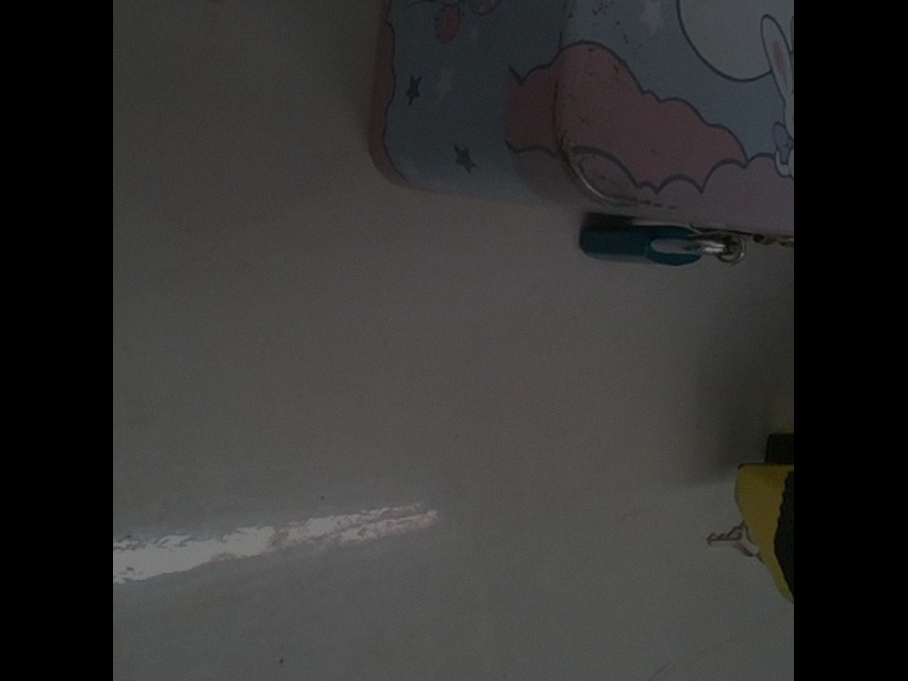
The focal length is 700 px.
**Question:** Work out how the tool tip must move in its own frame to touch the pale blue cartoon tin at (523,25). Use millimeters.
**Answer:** right: 16mm, up: 54mm, forward: 55mm

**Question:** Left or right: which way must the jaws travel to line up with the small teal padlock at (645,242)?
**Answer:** right

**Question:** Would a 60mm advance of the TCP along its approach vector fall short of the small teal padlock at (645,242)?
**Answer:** yes

